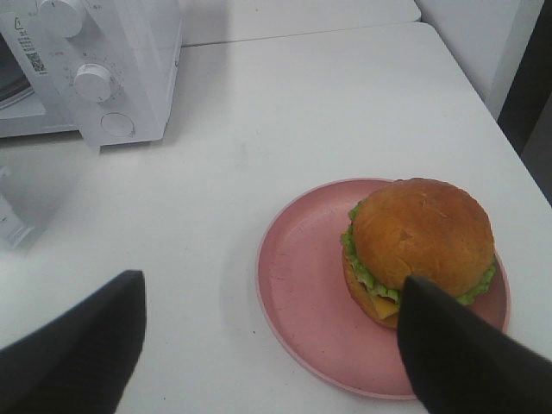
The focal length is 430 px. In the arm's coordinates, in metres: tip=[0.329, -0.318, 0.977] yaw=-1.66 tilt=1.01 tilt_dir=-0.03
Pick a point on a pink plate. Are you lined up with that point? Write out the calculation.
Pink plate: at (302, 294)
Going straight down, the gripper lands: below the picture
Error right in the picture ≈ 0.009 m
Error up in the picture ≈ 0.109 m
Picture right, in the arm's axes = (cos(yaw), sin(yaw)) = (cos(-1.66), sin(-1.66)) = (-0.089, -0.996)
Picture up, in the arm's axes = (-sin(yaw), cos(yaw)) = (0.996, -0.089)
Move = error right · picture right + error up · picture up = 0.009 · (-0.089, -0.996) + 0.109 · (0.996, -0.089) = (0.108, -0.019) m
New position = tip + move = (0.329, -0.318) + (0.108, -0.019) = (0.437, -0.337) m
Distance to move = √(0.108² + (-0.019)²) = 0.110 m
Lined up (within 0.02 m)? 0.110 ≥ 0.02, so no
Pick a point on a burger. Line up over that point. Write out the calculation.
Burger: at (423, 233)
Going straight down, the gripper lands: below the picture
Error right in the picture ≈ 0.094 m
Error up in the picture ≈ 0.111 m
Picture right, in the arm's axes = (cos(yaw), sin(yaw)) = (cos(-1.66), sin(-1.66)) = (-0.089, -0.996)
Picture up, in the arm's axes = (-sin(yaw), cos(yaw)) = (0.996, -0.089)
Move = error right · picture right + error up · picture up = 0.094 · (-0.089, -0.996) + 0.111 · (0.996, -0.089) = (0.102, -0.104) m
New position = tip + move = (0.329, -0.318) + (0.102, -0.104) = (0.431, -0.422) m
Distance to move = √(0.102² + (-0.104)²) = 0.146 m
Lined up before moving (within 0.02 m)? 0.146 ≥ 0.02, so no
